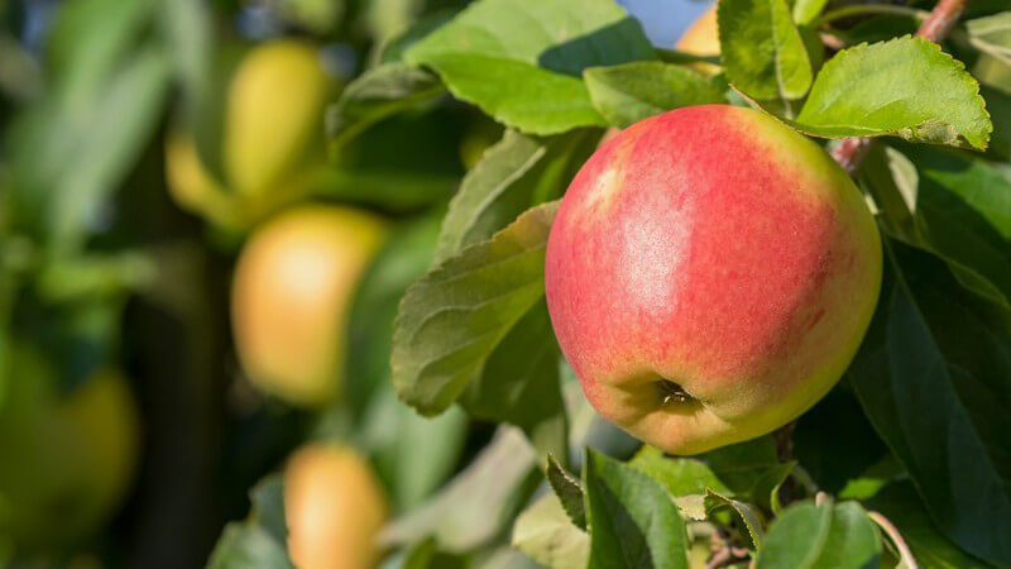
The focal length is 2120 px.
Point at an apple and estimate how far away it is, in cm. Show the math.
Position in the image: (709, 277)
Edges: (641, 439), (775, 120)
Apparent size = sqrt((775 - 641)^2 + (439 - 120)^2) = 346 px
True size ≈ 6.4 cm
Distance = focal length * true size / apparent size = 2120 * 6.4 / 346 = 39.2 cm
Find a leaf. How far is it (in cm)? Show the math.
Position in the image: (468, 311)
Edges: (399, 395), (554, 202)
Apparent size = sqrt((554 - 399)^2 + (395 - 202)^2) = 248 px
True size ≈ 5.1 cm
Distance = focal length * true size / apparent size = 2120 * 5.1 / 248 = 43.6 cm
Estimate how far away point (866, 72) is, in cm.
40.1
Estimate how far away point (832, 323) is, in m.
0.395
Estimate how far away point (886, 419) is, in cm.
43.2
